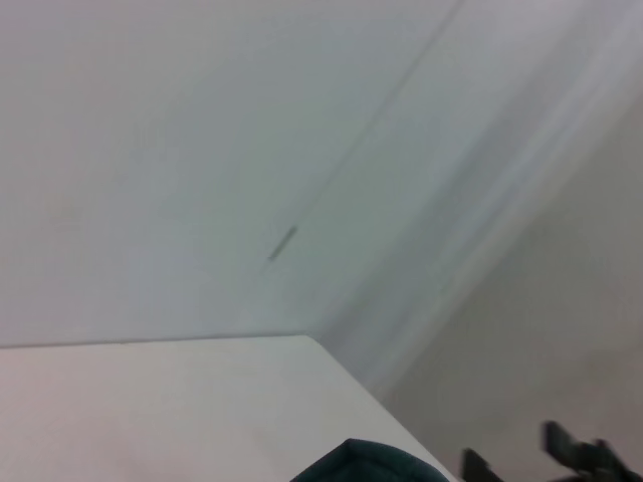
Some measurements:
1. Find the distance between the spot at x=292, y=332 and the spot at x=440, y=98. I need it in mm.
Just about 335 millimeters.
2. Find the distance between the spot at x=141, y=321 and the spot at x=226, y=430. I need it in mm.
Just about 110 millimeters.
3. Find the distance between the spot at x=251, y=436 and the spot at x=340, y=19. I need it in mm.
Just about 332 millimeters.
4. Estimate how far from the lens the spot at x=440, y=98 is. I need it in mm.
It's roughly 632 millimeters from the lens.
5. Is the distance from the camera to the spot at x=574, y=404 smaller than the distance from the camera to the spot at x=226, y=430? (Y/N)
N
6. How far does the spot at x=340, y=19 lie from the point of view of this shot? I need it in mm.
Close to 420 millimeters.
